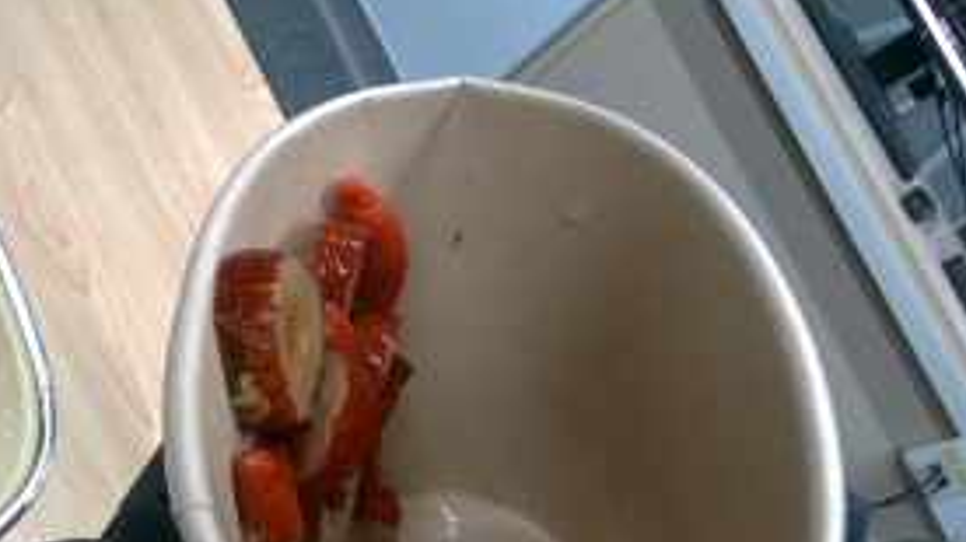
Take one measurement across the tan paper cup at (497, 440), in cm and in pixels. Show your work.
Physical size ≈ 6.7 cm
Edges: (166, 440), (834, 440)
Apparent size = 834 - 166 = 668 px
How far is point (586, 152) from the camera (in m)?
0.102
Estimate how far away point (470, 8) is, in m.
1.496
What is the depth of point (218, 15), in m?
0.499
